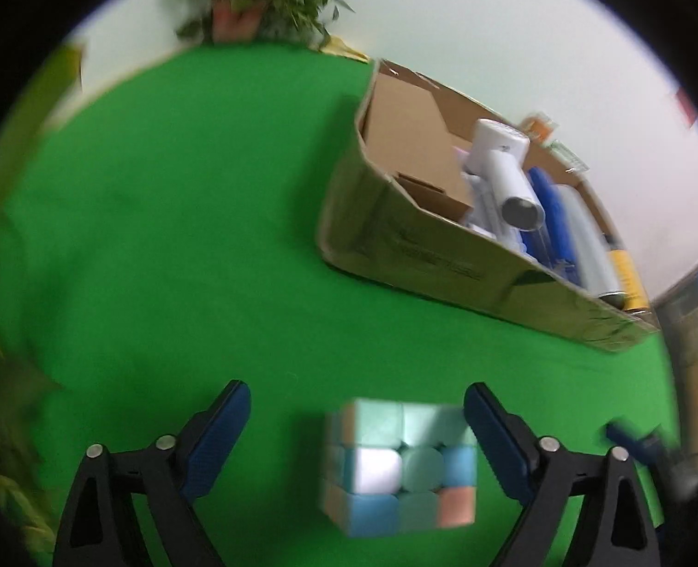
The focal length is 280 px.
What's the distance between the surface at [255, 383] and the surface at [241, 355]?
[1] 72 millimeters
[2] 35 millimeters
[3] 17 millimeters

3

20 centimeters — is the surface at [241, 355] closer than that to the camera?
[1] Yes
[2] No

1

